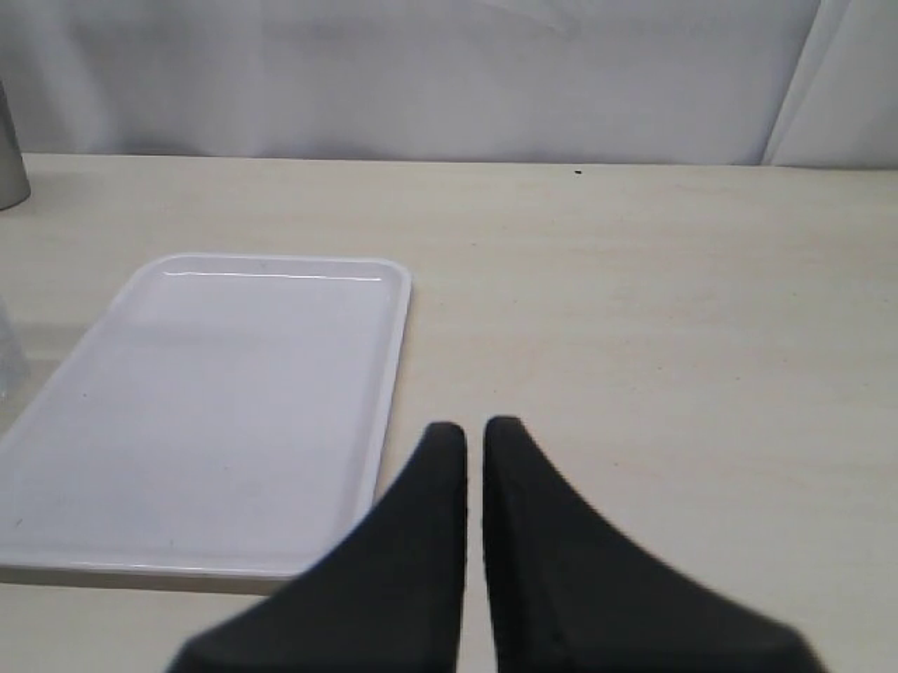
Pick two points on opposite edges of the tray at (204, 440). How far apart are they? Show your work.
Physical span ≈ 19.4 cm
Opposite edges: (28, 408), (386, 421)
Span in pixels = √((386 - 28)² + (421 - 408)²) = 358 px
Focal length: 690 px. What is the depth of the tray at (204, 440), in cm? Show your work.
Distance = focal length · physical span / span in pixels = 690 · 19.4 / 358 = 37.4 cm
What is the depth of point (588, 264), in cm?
50.9
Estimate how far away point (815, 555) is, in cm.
30.5
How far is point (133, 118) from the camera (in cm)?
68.1
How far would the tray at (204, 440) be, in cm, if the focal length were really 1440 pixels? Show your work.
Distance = focal length · physical span / span in pixels = 1440 · 19.4 / 358 = 78.0 cm
